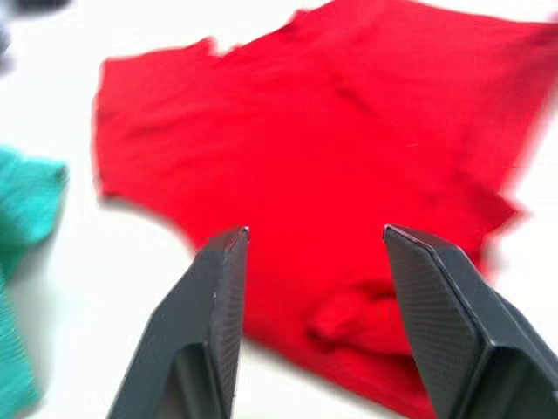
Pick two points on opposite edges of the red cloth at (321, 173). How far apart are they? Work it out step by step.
Physical span ≈ 31.0 cm
Edge pixels: (96, 108), (500, 226)
Apparent span = √((500 - 96)² + (226 - 108)²) = 421 px
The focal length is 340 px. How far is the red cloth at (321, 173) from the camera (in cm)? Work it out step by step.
Depth = focal length · physical span / apparent span = 340 · 31.0 / 421 = 25.0 cm
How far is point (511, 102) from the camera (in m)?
0.28
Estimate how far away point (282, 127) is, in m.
0.27
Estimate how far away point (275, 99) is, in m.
0.29
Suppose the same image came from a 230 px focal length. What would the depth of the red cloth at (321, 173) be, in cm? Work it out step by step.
Depth = focal length · physical span / apparent span = 230 · 31.0 / 421 = 16.9 cm
